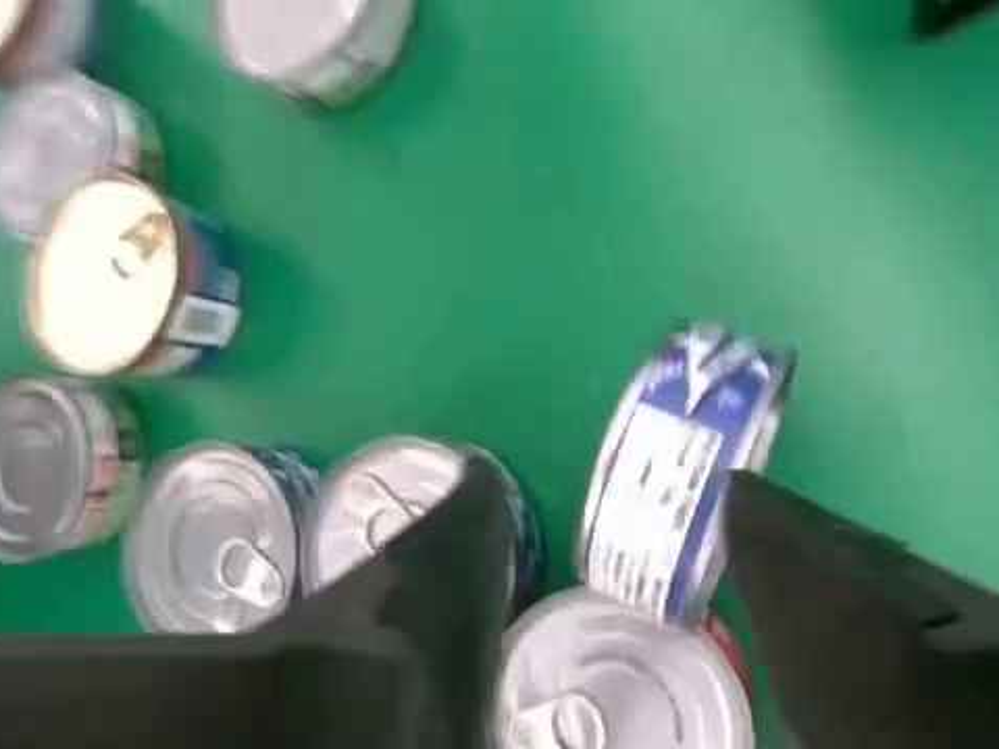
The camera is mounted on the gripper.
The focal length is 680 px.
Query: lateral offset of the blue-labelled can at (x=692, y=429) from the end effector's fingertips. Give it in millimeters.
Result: right: 20 mm
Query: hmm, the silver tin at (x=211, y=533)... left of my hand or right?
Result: left
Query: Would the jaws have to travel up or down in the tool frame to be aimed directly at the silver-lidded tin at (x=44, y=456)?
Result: down
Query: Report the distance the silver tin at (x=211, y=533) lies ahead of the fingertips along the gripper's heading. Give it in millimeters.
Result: 123 mm
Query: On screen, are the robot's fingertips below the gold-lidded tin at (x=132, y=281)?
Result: yes
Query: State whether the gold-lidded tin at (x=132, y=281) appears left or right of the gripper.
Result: left
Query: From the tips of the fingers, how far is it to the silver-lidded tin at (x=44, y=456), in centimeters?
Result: 29.7 cm
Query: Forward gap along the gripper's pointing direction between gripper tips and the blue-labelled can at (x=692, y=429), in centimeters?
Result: 4.7 cm
